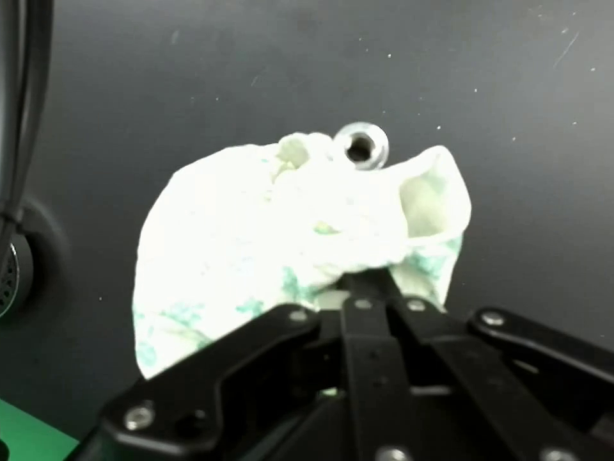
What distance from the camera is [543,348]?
11.2 centimetres

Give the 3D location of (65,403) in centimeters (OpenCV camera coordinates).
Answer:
(-20.5, 14.7, 38.6)

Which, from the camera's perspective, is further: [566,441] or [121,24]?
[121,24]

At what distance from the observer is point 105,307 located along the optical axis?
0.37 m

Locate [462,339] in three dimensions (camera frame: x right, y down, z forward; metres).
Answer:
(0.034, 0.024, 0.107)

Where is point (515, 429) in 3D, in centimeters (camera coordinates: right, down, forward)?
(3.3, 3.2, 7.7)

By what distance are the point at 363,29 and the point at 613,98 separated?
15.7 centimetres

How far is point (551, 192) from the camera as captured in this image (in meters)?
0.31

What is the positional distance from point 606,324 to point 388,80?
0.687 feet

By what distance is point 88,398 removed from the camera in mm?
382

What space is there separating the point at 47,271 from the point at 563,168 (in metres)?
0.38

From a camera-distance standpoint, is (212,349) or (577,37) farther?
(577,37)

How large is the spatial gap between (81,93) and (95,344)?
19.9cm

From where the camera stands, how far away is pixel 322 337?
0.401 ft

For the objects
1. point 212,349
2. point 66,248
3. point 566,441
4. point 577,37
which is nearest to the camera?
point 566,441

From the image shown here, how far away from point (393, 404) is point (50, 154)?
361 mm

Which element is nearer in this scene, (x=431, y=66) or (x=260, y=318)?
(x=260, y=318)

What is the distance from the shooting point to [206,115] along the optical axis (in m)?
0.33

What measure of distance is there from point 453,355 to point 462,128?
9.41 inches

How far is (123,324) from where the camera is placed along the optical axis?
14.45 inches

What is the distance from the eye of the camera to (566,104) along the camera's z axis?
29.9 cm

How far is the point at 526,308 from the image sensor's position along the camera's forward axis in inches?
12.50

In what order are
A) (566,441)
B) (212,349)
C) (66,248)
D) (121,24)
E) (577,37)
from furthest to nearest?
1. (66,248)
2. (121,24)
3. (577,37)
4. (212,349)
5. (566,441)
